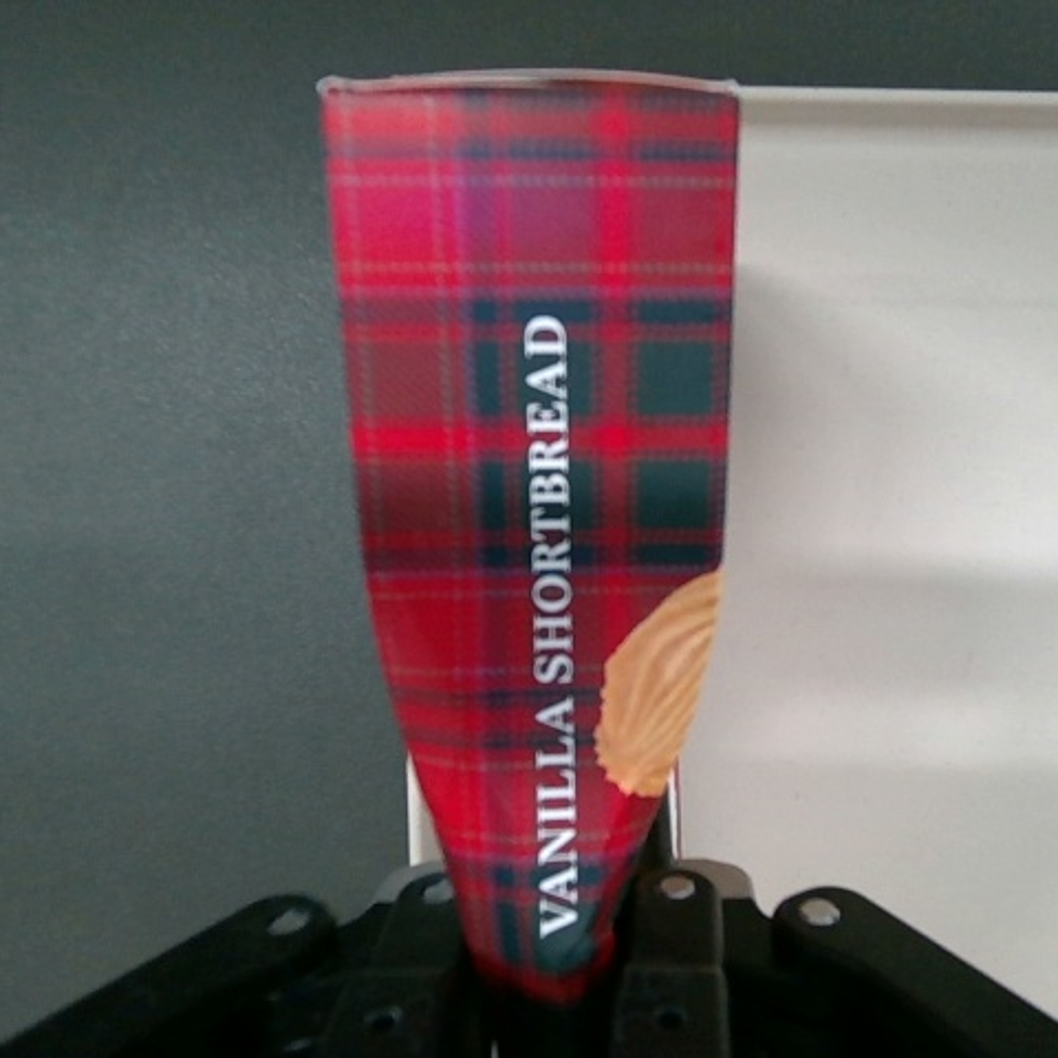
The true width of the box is four centimetres.
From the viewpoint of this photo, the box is eight centimetres away.
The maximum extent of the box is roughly ten centimetres.
